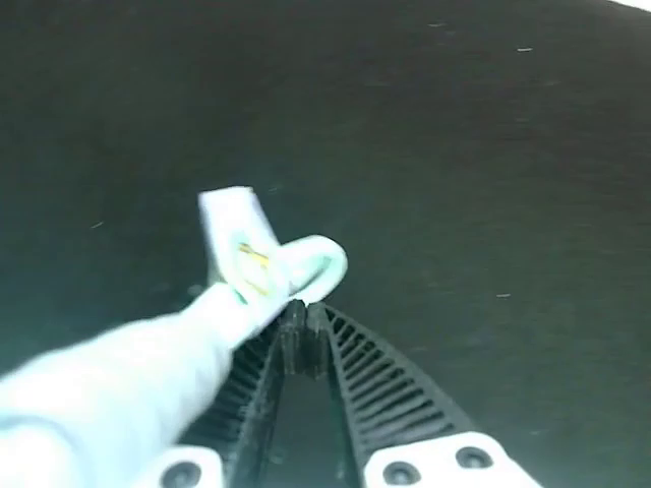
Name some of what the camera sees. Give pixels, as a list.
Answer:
- pull cord (317, 259)

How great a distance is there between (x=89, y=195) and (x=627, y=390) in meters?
0.245

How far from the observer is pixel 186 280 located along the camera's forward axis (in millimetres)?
201

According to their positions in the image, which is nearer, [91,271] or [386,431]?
[386,431]

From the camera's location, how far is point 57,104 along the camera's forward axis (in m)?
0.233

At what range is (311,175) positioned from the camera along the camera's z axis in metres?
0.213

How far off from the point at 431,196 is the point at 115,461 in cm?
16.5

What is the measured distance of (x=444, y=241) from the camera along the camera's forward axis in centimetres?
20.0

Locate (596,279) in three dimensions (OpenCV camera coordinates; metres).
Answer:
(0.108, 0.014, 0.191)

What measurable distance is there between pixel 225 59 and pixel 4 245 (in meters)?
0.137

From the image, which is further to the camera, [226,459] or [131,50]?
[131,50]

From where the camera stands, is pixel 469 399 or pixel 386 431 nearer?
pixel 386 431

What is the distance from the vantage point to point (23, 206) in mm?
216

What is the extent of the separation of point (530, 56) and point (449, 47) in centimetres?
3.9

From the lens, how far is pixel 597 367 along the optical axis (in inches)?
7.11

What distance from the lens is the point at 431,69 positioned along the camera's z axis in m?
0.226

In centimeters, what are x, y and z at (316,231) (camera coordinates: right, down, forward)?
(-0.9, -0.6, 20.4)

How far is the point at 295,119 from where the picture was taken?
22.2 centimetres
